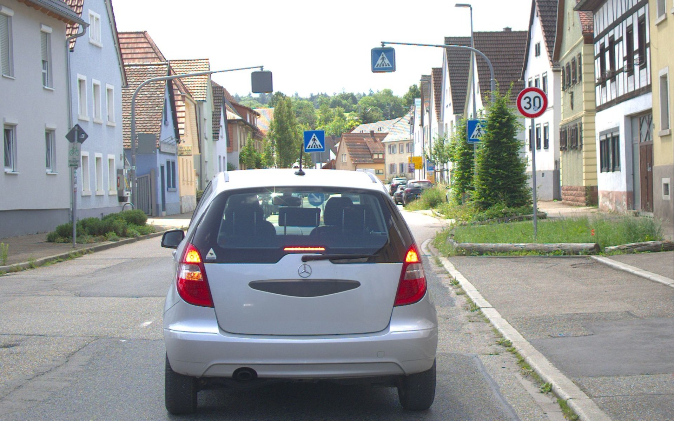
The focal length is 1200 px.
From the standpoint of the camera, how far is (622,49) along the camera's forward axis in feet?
126

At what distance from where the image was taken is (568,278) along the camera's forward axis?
17127 mm

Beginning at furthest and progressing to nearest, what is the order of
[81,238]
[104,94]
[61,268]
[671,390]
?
[104,94], [81,238], [61,268], [671,390]

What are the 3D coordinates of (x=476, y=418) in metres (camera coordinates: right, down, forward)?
(0.90, 1.34, 7.67)

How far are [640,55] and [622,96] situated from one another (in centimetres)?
361

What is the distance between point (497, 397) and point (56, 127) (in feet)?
93.2

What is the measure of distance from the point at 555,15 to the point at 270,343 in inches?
2112

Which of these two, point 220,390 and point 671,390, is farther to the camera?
point 671,390

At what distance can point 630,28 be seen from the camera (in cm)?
3662

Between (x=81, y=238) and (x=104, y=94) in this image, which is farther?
(x=104, y=94)

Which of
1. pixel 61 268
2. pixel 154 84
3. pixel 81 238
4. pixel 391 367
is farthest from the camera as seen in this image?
pixel 154 84

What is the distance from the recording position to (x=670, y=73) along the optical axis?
30.9 meters

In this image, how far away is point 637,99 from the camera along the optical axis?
117 feet

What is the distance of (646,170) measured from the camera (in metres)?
35.9

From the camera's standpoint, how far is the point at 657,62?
3261 cm

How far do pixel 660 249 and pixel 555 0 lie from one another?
4068 cm

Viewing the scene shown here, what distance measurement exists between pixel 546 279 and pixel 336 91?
79.9 feet

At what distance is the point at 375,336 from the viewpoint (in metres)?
7.35

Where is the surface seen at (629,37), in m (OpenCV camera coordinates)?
(9.02, -5.14, 36.78)

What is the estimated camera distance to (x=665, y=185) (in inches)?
1252

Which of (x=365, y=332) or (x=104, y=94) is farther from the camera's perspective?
(x=104, y=94)

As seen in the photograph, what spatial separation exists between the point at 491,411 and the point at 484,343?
333cm

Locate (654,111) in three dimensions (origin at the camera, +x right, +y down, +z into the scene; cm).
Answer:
(892, -264, 3353)
